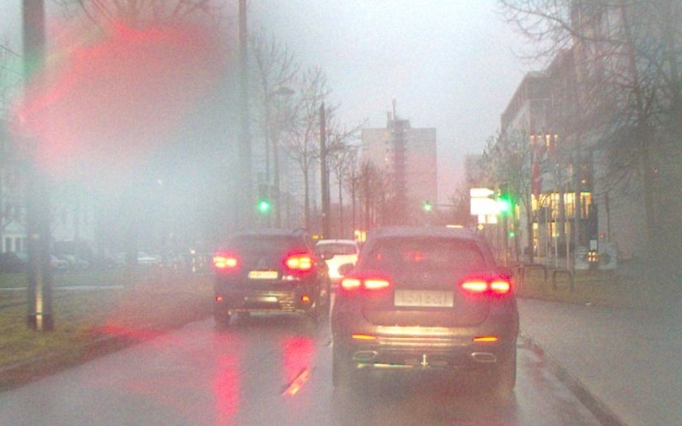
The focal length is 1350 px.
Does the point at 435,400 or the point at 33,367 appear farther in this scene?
the point at 33,367

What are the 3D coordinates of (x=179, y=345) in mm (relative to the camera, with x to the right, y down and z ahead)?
(-2251, 1771, 19210)

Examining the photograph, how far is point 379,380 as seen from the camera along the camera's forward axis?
1264 centimetres

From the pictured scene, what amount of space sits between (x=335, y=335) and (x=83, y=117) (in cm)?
5595

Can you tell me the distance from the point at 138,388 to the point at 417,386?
122 inches

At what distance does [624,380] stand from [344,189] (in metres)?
4.02

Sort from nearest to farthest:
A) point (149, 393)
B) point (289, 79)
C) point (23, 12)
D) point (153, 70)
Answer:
1. point (149, 393)
2. point (23, 12)
3. point (153, 70)
4. point (289, 79)

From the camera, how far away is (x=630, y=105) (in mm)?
30538

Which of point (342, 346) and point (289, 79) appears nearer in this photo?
point (342, 346)

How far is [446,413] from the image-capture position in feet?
41.3

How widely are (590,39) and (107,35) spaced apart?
15087 mm

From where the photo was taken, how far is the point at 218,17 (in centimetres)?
2812

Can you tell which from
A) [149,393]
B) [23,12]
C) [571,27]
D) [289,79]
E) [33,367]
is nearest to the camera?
[149,393]

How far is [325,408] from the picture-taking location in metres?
12.5

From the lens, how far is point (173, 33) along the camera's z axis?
89.6ft

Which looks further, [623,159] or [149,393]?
[623,159]

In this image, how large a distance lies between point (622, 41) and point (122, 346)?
16206 mm

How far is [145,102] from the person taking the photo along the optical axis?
26.7 metres

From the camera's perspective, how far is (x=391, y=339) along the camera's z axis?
1264 centimetres

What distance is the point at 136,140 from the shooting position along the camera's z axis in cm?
2651

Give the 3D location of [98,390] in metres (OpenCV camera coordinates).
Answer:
(-2.45, 1.72, 13.99)

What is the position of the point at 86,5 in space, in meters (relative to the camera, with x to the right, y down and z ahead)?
(-4.63, -3.62, 25.43)

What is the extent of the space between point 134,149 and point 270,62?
26.7 m
